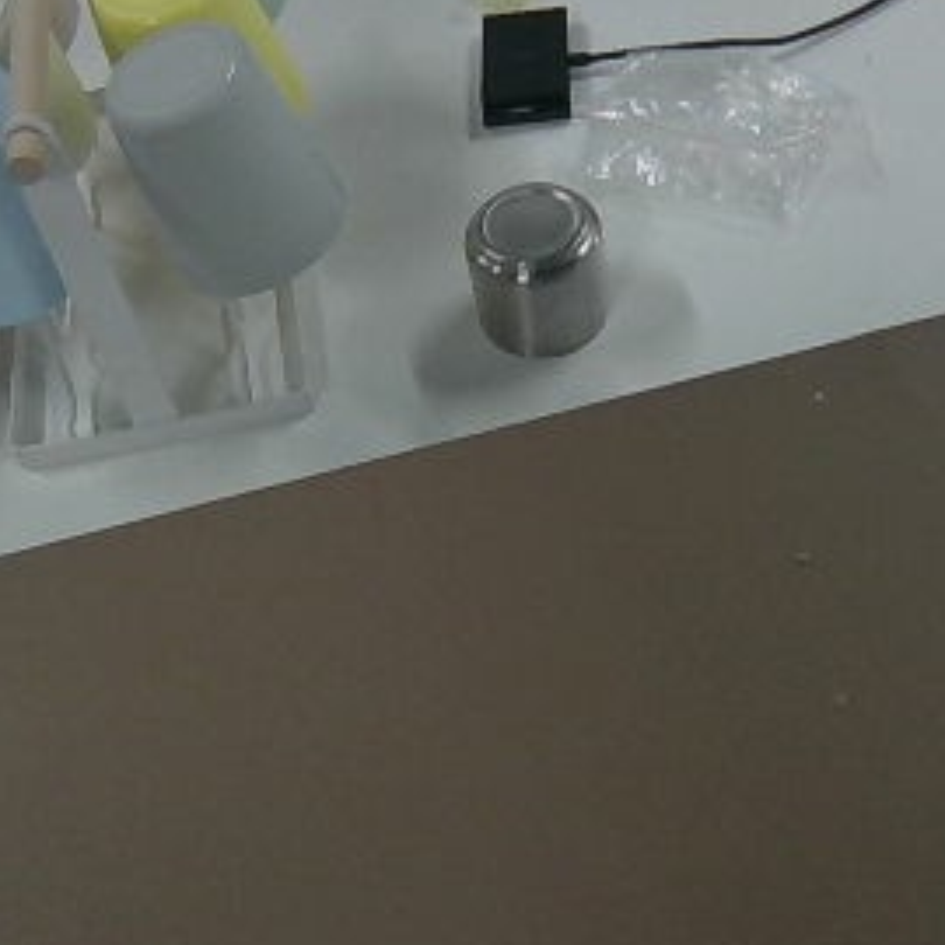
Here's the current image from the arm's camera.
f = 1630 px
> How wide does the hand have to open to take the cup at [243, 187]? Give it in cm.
6.5 cm
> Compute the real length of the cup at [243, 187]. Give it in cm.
10.3 cm
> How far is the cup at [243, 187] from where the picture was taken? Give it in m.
0.611 m
